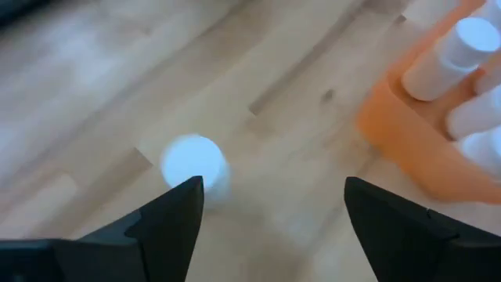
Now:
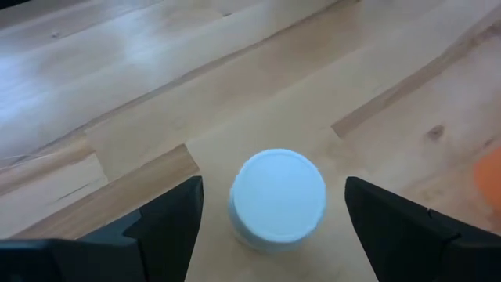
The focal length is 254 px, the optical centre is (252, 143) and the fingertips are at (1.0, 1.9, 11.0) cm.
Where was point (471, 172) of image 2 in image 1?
[354, 120]
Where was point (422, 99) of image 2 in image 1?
[316, 72]
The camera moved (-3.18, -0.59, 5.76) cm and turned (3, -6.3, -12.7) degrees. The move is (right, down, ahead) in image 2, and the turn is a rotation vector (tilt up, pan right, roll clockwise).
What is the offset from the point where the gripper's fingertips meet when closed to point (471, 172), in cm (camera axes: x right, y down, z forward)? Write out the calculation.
Same point in image 1: (354, 120)
Lens distortion: small
Without the rotation = (354, 120) rotated by (-3, 6.3, 12.7) degrees = (389, 160)
Parallax in x = 389 - 471 = -82 px
Pixels from centre = 389 - 252 = 137 px
Depth = (focal length * move right - pixels from centre * move ahead) / parallax = (254 * (-3.18) - 137 * 5.76) / (-82) = (-807.72 - 789.12) / (-82) = -1596.84 / (-82) = 19.5 cm
Right of the camera ~ 17.0 cm
Down from the camera ~ 2.2 cm
Offset = (right, down, depth) - fingertips = (17.0, 2.2, 19.5) - (1.0, 1.9, 11.0) = (16.0, 0.3, 8.5) cm
If I closed now, would that point be between the fingertips? no
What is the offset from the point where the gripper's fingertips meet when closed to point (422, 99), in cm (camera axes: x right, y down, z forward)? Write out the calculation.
Same point in image 1: (316, 72)
Lens distortion: small
Without the rotation = (316, 72) rotated by (-3, 6.3, 12.7) degrees = (359, 103)
Parallax in x = 359 - 422 = -63 px
Pixels from centre = 359 - 252 = 107 px
Depth = (focal length * move right - pixels from centre * move ahead) / parallax = (254 * (-3.18) - 107 * 5.76) / (-63) = (-807.72 - 616.32) / (-63) = -1424.04 / (-63) = 22.6 cm
Right of the camera = (x - centre x) * depth / focal length = (422 - 252) * 22.6 / 254 = 15.1 cm
Down from the camera = (y - centre y) * depth / focal length = (99 - 143) * 22.6 / 254 = -3.9 cm
Offset = (right, down, depth) - fingertips = (15.1, -3.9, 22.6) - (1.0, 1.9, 11.0) = (14.1, -5.8, 11.6) cm
If I closed now, would that point be between the fingertips? no
